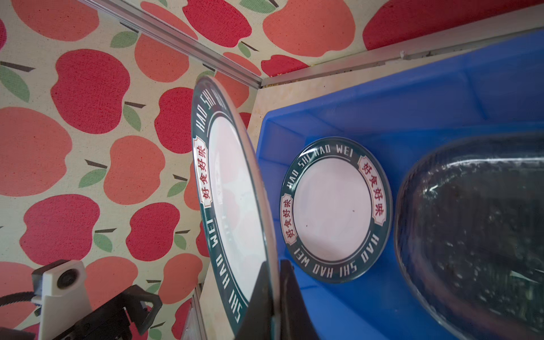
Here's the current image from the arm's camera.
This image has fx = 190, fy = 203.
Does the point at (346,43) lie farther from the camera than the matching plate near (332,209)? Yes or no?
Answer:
yes
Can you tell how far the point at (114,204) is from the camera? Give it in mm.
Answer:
533 millimeters
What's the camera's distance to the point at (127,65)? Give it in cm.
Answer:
49.0 centimeters
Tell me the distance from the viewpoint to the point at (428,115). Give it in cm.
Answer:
18.2 centimeters
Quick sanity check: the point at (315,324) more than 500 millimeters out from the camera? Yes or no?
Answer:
no
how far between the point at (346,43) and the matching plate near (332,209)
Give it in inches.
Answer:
10.5 inches
